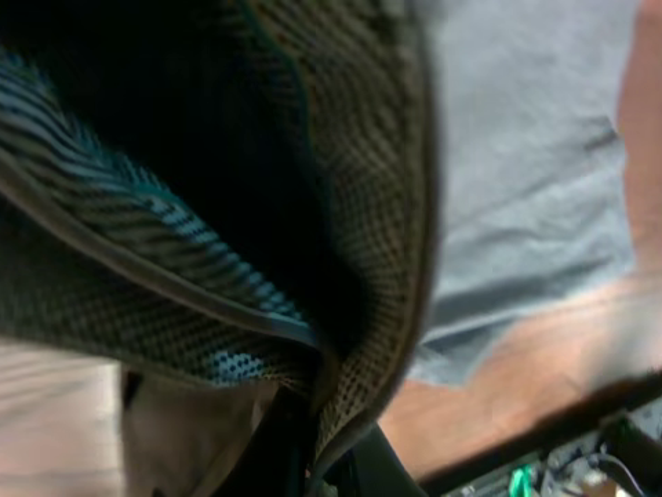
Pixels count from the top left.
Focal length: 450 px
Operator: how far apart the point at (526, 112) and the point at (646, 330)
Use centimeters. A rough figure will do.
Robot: It's about 35 centimeters.
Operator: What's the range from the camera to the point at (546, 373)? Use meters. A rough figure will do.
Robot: 0.45 meters.
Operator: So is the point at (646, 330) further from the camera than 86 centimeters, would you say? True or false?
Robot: False.
